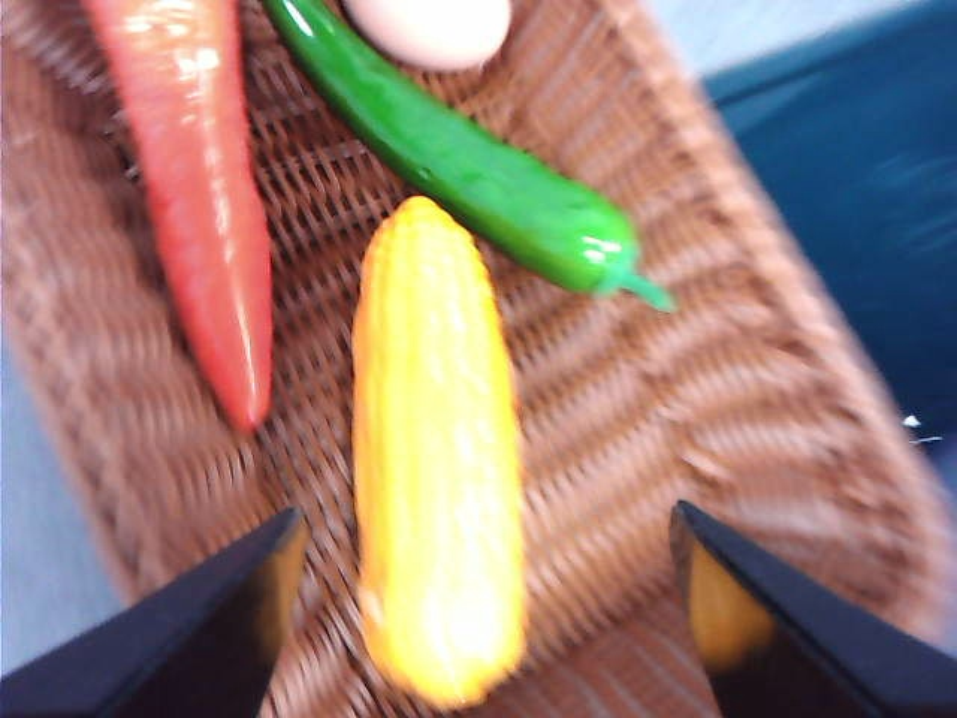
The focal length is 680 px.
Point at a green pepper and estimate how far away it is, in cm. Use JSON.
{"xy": [465, 166], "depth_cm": 22.5}
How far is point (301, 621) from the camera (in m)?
0.212
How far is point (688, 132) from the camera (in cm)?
21.2
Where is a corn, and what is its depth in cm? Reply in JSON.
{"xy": [435, 465], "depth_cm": 18.0}
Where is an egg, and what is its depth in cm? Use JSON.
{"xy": [431, 23], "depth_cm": 22.8}
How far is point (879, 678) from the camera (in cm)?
7.0
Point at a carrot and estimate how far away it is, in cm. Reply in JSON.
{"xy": [202, 210], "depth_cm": 19.9}
